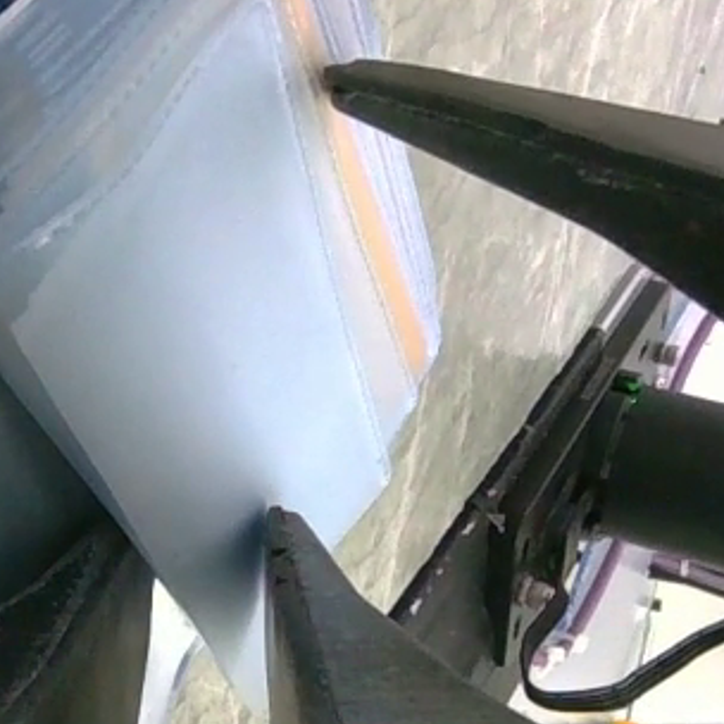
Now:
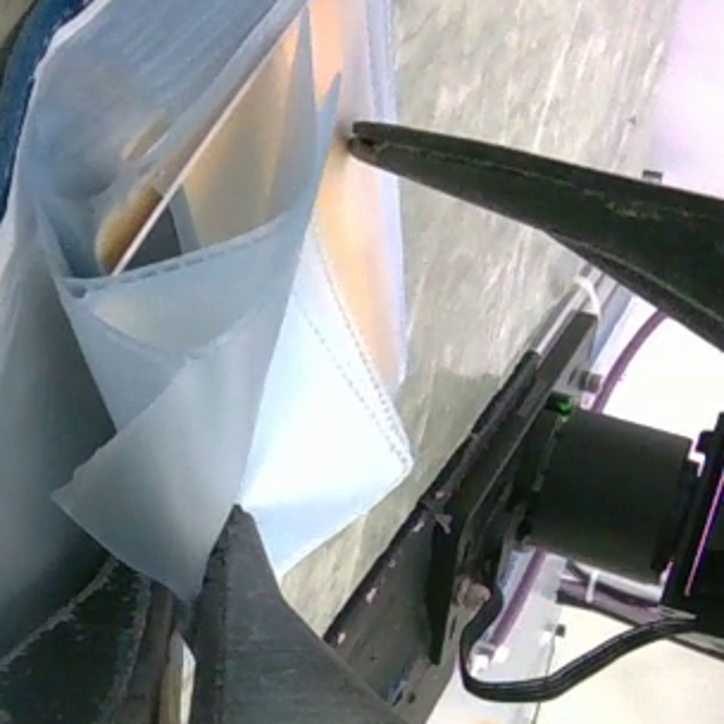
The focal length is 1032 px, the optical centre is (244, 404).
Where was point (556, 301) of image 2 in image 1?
[620, 273]
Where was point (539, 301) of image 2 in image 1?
[598, 276]
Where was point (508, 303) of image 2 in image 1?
[559, 284]
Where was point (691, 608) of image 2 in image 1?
out of view
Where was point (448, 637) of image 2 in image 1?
[511, 638]
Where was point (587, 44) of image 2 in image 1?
out of view
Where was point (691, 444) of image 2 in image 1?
out of view
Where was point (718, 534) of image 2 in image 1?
out of view
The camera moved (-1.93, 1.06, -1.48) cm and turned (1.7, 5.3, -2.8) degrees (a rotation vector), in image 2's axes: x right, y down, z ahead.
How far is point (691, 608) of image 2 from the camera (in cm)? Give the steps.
Same point in image 1: out of view, so can't triangulate
Estimated depth ≈ 37.9 cm
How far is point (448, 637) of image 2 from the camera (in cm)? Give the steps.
Same point in image 1: (511, 638)
Lens distortion: small
Without the rotation = (511, 638) rotated by (-1.7, -5.3, 2.8) degrees = (401, 676)
Disparity in x = 401 − 448 = -47 px
Pixels from centre = 401 − 244 = 157 px
Depth = (focal length × move right − pixels from centre × move ahead) / disparity = (1032 × (-1.93) − 157 × (-1.48)) / (-47) = (-1991.76 − (-232.36)) / (-47) = -1759.4 / (-47) = 37.4 cm
